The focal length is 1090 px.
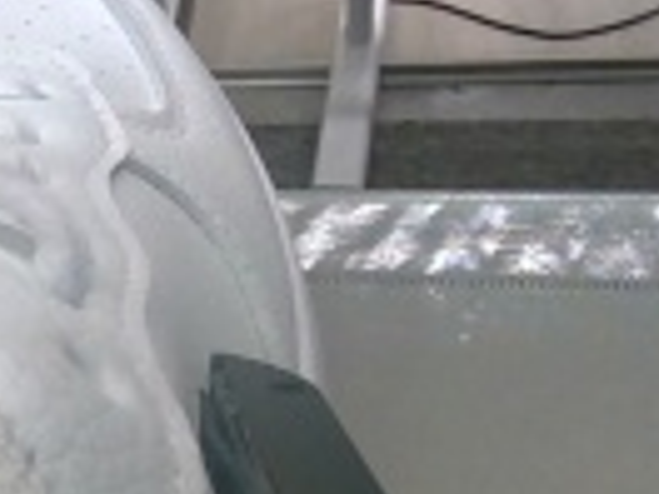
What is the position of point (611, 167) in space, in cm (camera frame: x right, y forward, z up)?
(35.7, 159.0, 9.9)

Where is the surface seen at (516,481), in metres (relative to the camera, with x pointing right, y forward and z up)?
(0.037, 0.233, -0.048)

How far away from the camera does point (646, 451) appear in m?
0.238

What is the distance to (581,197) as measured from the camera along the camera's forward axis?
28.6 centimetres

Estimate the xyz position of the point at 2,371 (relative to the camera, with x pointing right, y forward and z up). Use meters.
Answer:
(-0.025, 0.081, -0.009)

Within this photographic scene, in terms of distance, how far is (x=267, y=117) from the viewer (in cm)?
167.1

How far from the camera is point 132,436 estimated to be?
85 millimetres

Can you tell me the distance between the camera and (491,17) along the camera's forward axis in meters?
1.844

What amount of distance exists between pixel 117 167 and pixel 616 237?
175mm

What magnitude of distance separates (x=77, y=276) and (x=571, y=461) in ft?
0.529

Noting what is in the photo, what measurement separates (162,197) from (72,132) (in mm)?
14

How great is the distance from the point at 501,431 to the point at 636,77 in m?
1.556

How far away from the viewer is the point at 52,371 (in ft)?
0.278

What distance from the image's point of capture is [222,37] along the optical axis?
1.824 m

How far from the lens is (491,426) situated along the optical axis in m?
0.242

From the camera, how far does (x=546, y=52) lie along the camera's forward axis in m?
1.777

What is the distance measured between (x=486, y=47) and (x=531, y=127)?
198 millimetres
